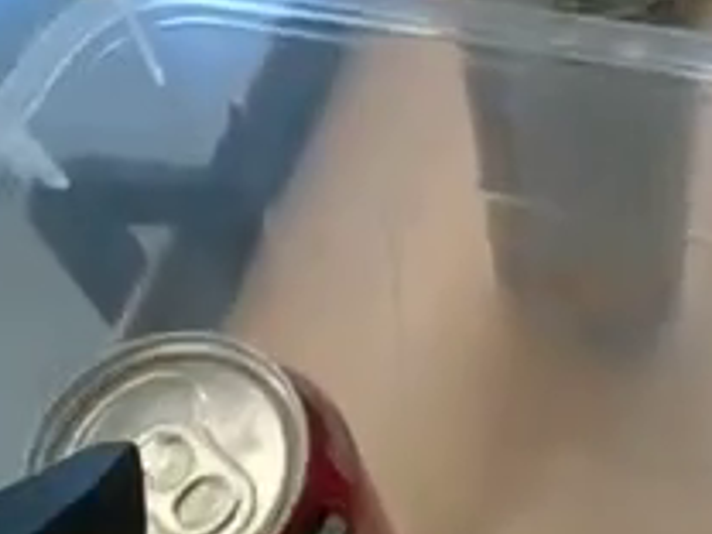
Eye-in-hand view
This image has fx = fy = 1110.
0.4 m: is the upright silver can at 580,22 farther than that from the camera? Yes or no? Answer: No.
0.3 m: is pixel 94,405 farther than that from the camera? Yes or no? Answer: No.
0.43 m: is the upright red can at 220,504 farther than that from the camera? Yes or no? Answer: No.
0.2 m: is pixel 552,231 farther than that from the camera? Yes or no? Answer: Yes.
0.6 m: is pixel 477,498 farther than that from the camera? Yes or no? Answer: No.
0.17 m: is pixel 535,183 farther than that from the camera? Yes or no? Answer: Yes.
Give the 3D distance separating the upright red can at 220,504 and pixel 487,439. I need it in metres. Answer: Approx. 0.145 m.
